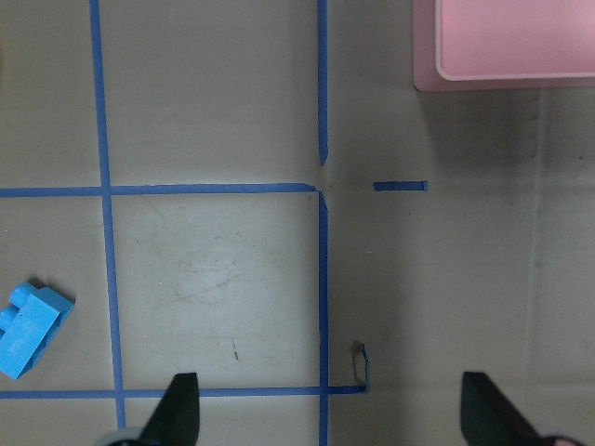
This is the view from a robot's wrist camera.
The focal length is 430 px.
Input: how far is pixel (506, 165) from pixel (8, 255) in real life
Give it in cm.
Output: Looks like 56.6 centimeters.
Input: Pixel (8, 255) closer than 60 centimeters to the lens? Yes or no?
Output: Yes.
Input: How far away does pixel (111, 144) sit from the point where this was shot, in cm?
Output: Pixel (111, 144) sits about 47.0 centimeters away.
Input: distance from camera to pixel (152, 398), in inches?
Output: Maybe 20.0 inches.
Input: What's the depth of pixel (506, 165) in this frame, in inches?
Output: Close to 18.8 inches.
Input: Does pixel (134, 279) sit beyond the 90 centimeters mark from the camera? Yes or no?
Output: No.
